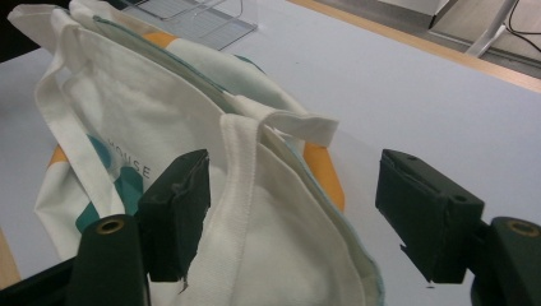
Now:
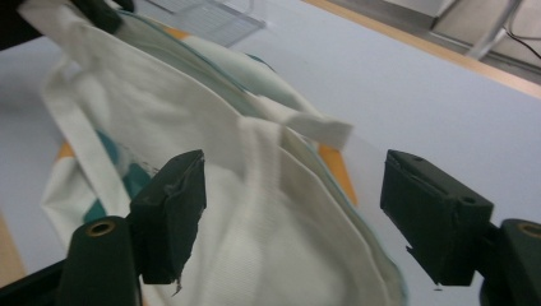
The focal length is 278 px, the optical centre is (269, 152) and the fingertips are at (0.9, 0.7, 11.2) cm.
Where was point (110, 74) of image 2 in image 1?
[103, 75]
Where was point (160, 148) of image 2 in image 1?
[150, 147]
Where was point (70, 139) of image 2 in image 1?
[63, 144]
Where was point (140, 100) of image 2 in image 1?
[132, 99]
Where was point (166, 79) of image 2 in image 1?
[156, 79]
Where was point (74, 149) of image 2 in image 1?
[67, 154]
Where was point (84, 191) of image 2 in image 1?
[77, 195]
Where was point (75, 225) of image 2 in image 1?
[68, 228]
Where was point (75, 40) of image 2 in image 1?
[68, 43]
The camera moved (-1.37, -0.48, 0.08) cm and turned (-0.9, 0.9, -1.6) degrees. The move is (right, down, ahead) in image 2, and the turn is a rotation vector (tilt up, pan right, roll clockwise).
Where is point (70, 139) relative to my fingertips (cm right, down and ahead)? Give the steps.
Match in image 1: (63, 144)
Lens distortion: small
Without the rotation = (63, 144) rotated by (0.9, -0.9, 1.6) degrees = (56, 134)
Shift in x = 56 − 70 = -14 px
Pixels from centre = 56 − 269 = -213 px
Depth = (focal length × move right − pixels from centre × move ahead) / shift = (278 × (-1.37) − (-213) × 0.08) / (-14) = (-380.86 − (-17.04)) / (-14) = -363.82 / (-14) = 26.0 cm
Right of the camera ≈ -18.8 cm
Down from the camera ≈ -1.2 cm
From the fingertips = (right, down, depth) − fingertips = (-18.8, -1.2, 26.0) − (0.9, 0.7, 11.2) = (-19.7, -1.9, 14.8) cm
Between the fingers? no
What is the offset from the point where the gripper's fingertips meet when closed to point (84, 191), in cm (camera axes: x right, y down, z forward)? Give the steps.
Match in image 1: (77, 195)
Lens distortion: small
Without the rotation = (77, 195) rotated by (0.9, -0.9, 1.6) degrees = (70, 186)
Shift in x = 70 − 84 = -14 px
Pixels from centre = 70 − 269 = -199 px
Depth = (focal length × move right − pixels from centre × move ahead) / shift = (278 × (-1.37) − (-199) × 0.08) / (-14) = (-380.86 − (-15.92)) / (-14) = -364.94 / (-14) = 26.1 cm
Right of the camera = (x − centre x) × depth / focal length = (84 − 269) × 26.1 / 278 = -17.4 cm
Down from the camera = (y − centre y) × depth / focal length = (191 − 152) × 26.1 / 278 = 3.7 cm
From the fingertips = (right, down, depth) − fingertips = (-17.4, 3.7, 26.1) − (0.9, 0.7, 11.2) = (-18.3, 3.0, 14.9) cm
Between the fingers? no
